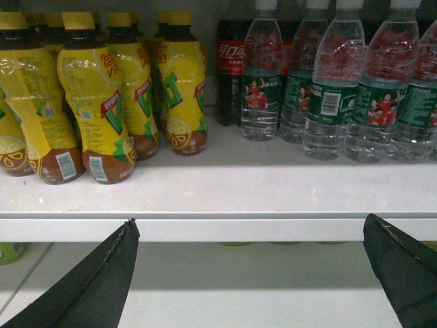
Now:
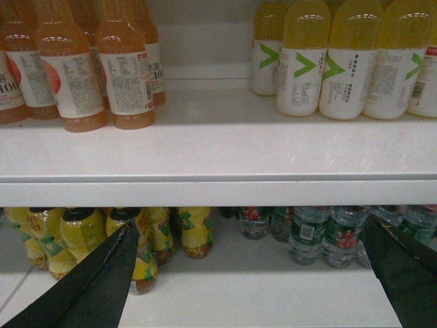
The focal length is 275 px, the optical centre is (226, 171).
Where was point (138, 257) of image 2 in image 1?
[103, 118]
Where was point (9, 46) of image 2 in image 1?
out of view
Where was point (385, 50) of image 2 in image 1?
out of view
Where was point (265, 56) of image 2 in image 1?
out of view
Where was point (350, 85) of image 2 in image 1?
out of view
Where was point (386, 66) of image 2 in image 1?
out of view
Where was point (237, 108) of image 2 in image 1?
out of view
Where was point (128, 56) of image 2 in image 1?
out of view
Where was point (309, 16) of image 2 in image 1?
out of view
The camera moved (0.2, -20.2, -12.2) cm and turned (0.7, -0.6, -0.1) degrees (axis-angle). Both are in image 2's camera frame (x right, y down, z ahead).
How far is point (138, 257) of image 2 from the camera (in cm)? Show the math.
Same point in image 1: (103, 118)
Lens distortion: small
With the camera's turn undone = (103, 118) rotated by (-0.7, 0.6, 0.1) degrees = (107, 122)
Disparity in y = 122 − 257 = -135 px
Pixels from centre = 122 − 171 = -49 px
Depth = (focal length × move down − pixels from centre × move ahead) / disparity = (275 × (-20.2) − (-49) × (-12.2)) / (-135) = (-5555 − 597.8) / (-135) = -6152.8 / (-135) = 45.6 cm
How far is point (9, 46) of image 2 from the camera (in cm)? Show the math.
Same point in image 1: out of view, so can't triangulate
Depth by eye ≈ 38.6 cm
